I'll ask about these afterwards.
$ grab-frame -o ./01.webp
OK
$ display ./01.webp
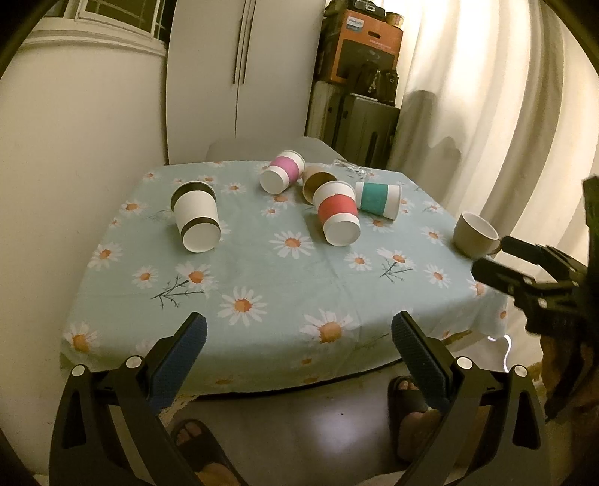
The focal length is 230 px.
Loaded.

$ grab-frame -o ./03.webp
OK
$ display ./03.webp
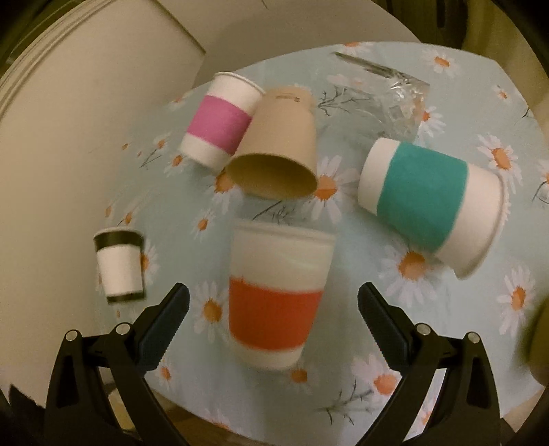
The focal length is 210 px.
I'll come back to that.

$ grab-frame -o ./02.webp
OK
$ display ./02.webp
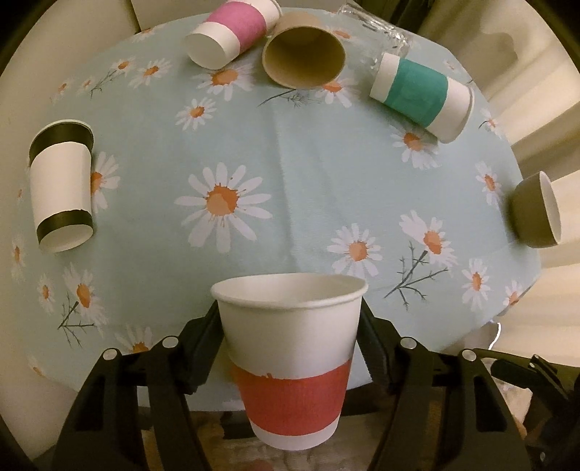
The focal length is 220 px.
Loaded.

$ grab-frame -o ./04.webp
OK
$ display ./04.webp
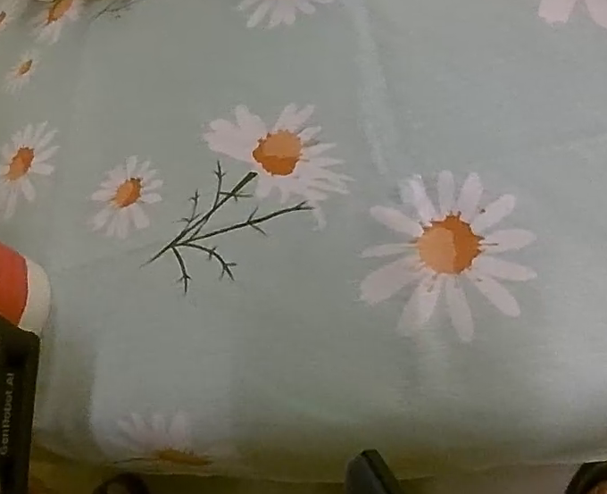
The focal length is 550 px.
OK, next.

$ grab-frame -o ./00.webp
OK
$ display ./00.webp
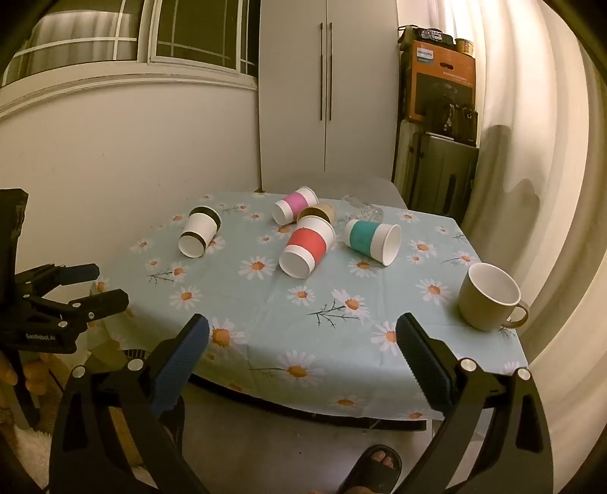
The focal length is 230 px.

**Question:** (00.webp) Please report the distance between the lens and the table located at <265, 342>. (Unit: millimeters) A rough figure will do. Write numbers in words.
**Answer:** two hundred sixty-nine millimetres

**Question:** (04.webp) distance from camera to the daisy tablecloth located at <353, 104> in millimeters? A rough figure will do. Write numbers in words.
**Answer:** two hundred one millimetres

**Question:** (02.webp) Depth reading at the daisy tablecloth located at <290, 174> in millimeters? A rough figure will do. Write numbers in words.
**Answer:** one hundred sixty millimetres

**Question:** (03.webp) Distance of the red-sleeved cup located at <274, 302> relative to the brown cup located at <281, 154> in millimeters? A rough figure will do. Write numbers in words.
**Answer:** eighty-six millimetres

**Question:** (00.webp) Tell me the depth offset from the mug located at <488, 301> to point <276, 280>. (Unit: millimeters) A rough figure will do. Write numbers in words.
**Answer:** one hundred forty-one millimetres

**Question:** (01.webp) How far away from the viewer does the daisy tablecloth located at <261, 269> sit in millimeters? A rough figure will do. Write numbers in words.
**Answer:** two hundred ninety-nine millimetres

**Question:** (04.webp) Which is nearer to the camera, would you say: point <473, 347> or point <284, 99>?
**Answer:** point <473, 347>

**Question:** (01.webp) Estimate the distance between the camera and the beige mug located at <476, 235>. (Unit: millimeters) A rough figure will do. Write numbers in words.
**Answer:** three hundred fifty-two millimetres

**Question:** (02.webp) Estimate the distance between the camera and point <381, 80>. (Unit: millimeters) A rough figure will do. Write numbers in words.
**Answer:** one hundred forty-six millimetres

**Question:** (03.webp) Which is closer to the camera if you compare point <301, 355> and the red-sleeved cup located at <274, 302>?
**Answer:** the red-sleeved cup located at <274, 302>

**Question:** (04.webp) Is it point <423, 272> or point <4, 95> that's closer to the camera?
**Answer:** point <423, 272>

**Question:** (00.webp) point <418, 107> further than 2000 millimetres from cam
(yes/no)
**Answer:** no

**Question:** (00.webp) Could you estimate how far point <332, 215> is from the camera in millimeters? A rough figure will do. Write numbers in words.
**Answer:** four hundred sixty-five millimetres

